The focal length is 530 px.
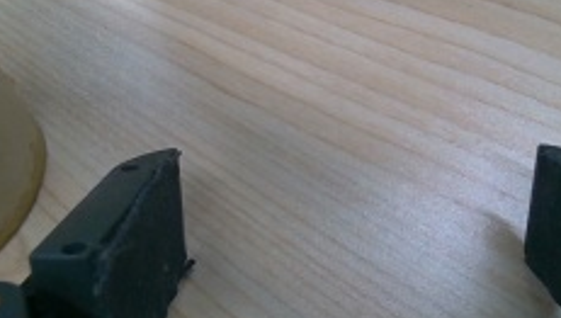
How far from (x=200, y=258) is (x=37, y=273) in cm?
4.8

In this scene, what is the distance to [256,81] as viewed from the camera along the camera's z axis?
129mm

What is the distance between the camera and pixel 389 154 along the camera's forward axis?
0.117 m

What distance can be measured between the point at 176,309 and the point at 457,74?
8.4 cm

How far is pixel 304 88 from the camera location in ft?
0.416

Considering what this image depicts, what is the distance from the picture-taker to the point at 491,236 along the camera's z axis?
107 mm

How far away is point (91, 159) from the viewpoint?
0.397ft

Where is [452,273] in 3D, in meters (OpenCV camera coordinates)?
(0.035, 0.023, 0.104)

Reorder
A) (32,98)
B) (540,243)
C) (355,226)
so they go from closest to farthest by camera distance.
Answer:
1. (540,243)
2. (355,226)
3. (32,98)

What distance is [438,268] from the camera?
105 millimetres

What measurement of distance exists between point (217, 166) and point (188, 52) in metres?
0.034

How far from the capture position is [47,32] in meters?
0.139

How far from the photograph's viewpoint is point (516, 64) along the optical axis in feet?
0.416

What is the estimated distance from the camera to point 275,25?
13.7 cm

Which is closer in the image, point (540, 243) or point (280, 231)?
point (540, 243)

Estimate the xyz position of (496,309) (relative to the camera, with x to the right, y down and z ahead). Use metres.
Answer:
(0.042, 0.029, 0.100)

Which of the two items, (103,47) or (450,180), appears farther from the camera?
(103,47)

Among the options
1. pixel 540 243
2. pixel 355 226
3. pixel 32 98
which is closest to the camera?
pixel 540 243

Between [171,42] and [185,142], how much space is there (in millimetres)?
30

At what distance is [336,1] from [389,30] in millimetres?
17

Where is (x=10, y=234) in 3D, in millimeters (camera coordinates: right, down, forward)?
(-55, 15, 112)
